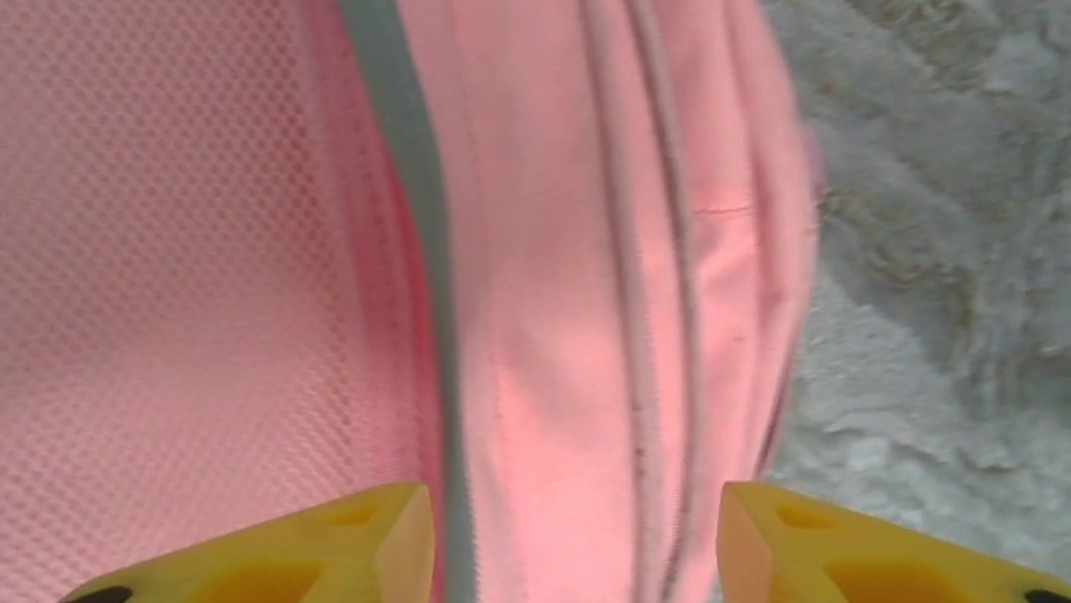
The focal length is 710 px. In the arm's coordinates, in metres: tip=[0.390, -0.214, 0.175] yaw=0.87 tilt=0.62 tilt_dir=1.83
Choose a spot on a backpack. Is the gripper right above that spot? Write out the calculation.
Backpack: at (398, 168)
Where the gripper would land: (486, 452)
Error right in the picture: about -0.019 m
Error up in the picture: about 0.051 m
Picture right, in the arm's axes = (cos(yaw), sin(yaw)) = (cos(0.87), sin(0.87)) = (0.645, 0.764)
Picture up, in the arm's axes = (-sin(yaw), cos(yaw)) = (-0.764, 0.645)
Move = error right * picture right + error up * picture up = -0.019 * (0.645, 0.764) + 0.051 * (-0.764, 0.645) = (-0.051, 0.018) m
Goal = tip + move = (0.390, -0.214) + (-0.051, 0.018) = (0.339, -0.196) m
Length of the move = sqrt((-0.051)^2 + 0.018^2) = 0.054 m
Lined up (within 0.02 m)? 0.054 >= 0.02, so no
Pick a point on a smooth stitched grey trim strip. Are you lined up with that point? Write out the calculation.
Smooth stitched grey trim strip: at (389, 42)
Where the gripper would land: (486, 452)
Error right in the picture: about -0.021 m
Error up in the picture: about 0.070 m
Picture right, in the arm's axes = (cos(yaw), sin(yaw)) = (cos(0.87), sin(0.87)) = (0.645, 0.764)
Picture up, in the arm's axes = (-sin(yaw), cos(yaw)) = (-0.764, 0.645)
Move = error right * picture right + error up * picture up = -0.021 * (0.645, 0.764) + 0.070 * (-0.764, 0.645) = (-0.067, 0.029) m
Goal = tip + move = (0.390, -0.214) + (-0.067, 0.029) = (0.323, -0.185) m
Length of the move = sqrt((-0.067)^2 + 0.029^2) = 0.073 m
Lined up (within 0.02 m)? 0.073 >= 0.02, so no
